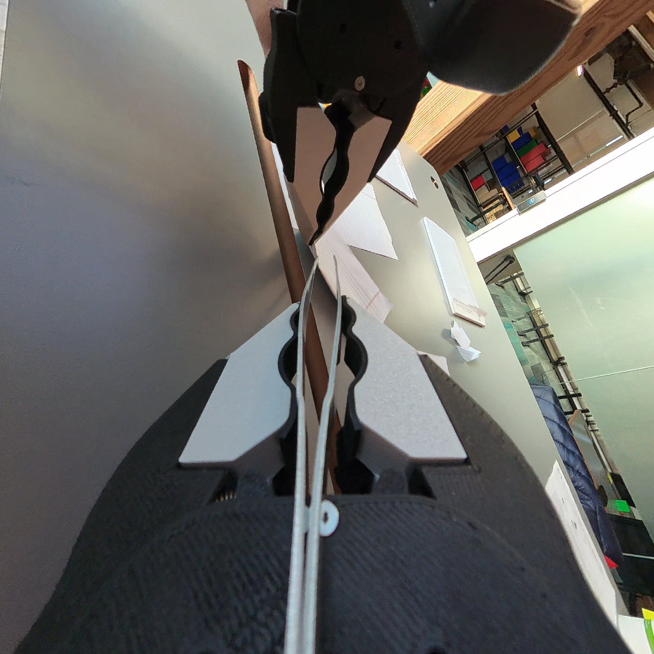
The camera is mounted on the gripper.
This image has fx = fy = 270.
Q1. So how far away from us is point (540,217) in this picture?
(A) 1.730 m
(B) 0.828 m
(C) 3.616 m
A1. A

Q2. Find the depth of point (19,433).
(A) 0.105 m
(B) 0.183 m
A2. A

Q3. What's the as-the-crow-flies distance from point (153,230) to point (19,433)?
(A) 0.074 m
(B) 0.119 m
(C) 0.192 m
A3. B

Q4. So how far away from us is point (376,420) in this picture?
(A) 0.073 m
(B) 0.151 m
A4. A

Q5. how far away is point (10,628) from the camera in this shot
(A) 0.088 m
(B) 0.048 m
(C) 0.163 m
A5. A

